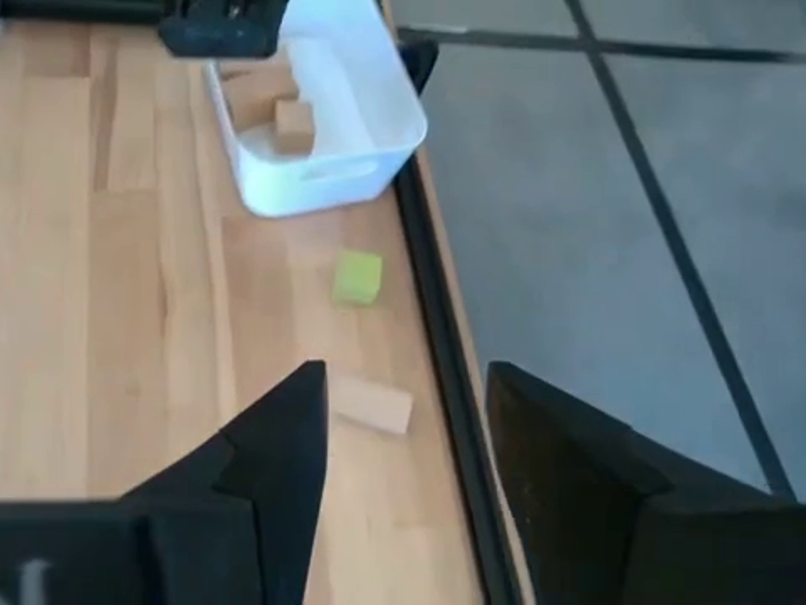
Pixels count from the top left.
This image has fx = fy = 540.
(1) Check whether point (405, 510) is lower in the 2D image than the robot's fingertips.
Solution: Yes
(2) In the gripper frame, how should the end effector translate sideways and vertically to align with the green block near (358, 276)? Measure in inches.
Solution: Left by 0.5 in / down by 2.7 in
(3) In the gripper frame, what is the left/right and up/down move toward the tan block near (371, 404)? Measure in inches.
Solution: Left by 0.1 in / down by 5.9 in
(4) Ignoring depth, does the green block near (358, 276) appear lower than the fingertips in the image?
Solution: No
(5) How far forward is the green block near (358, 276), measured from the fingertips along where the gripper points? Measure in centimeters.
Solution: Roughly 28.7 cm
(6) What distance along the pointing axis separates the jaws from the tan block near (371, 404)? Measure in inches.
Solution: Roughly 9.5 in
